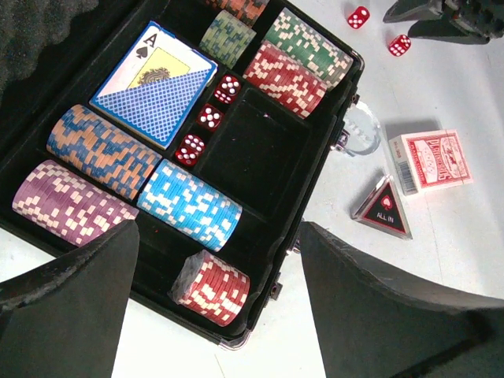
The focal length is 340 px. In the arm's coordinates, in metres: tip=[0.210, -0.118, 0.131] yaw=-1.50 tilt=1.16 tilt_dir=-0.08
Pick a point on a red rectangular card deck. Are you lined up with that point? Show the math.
Red rectangular card deck: pixel (428, 157)
Going straight down, the gripper lands at: (168, 249)
Gap right in the picture: about 0.280 m
Gap up in the picture: about 0.104 m
Picture right, in the arm's axes = (cos(yaw), sin(yaw)) = (cos(-1.50), sin(-1.50)) = (0.071, -0.997)
Picture up, in the arm's axes = (-sin(yaw), cos(yaw)) = (0.997, 0.071)
Move = gap right * picture right + gap up * picture up = 0.280 * (0.071, -0.997) + 0.104 * (0.997, 0.071) = (0.124, -0.272) m
New position = tip + move = (0.210, -0.118) + (0.124, -0.272) = (0.334, -0.390) m
Distance to move = sqrt(0.124^2 + (-0.272)^2) = 0.299 m
Lined up (within 0.02 m)? 0.299 >= 0.02, so no
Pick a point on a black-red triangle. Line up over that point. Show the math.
Black-red triangle: pixel (384, 213)
Going straight down, the gripper lands at: (168, 249)
Gap right in the picture: about 0.220 m
Gap up in the picture: about 0.042 m
Picture right, in the arm's axes = (cos(yaw), sin(yaw)) = (cos(-1.50), sin(-1.50)) = (0.071, -0.997)
Picture up, in the arm's axes = (-sin(yaw), cos(yaw)) = (0.997, 0.071)
Move = gap right * picture right + gap up * picture up = 0.220 * (0.071, -0.997) + 0.042 * (0.997, 0.071) = (0.057, -0.216) m
New position = tip + move = (0.210, -0.118) + (0.057, -0.216) = (0.267, -0.334) m
Distance to move = sqrt(0.057^2 + (-0.216)^2) = 0.223 m
Already lined up (within 0.02 m)? 0.223 >= 0.02, so no
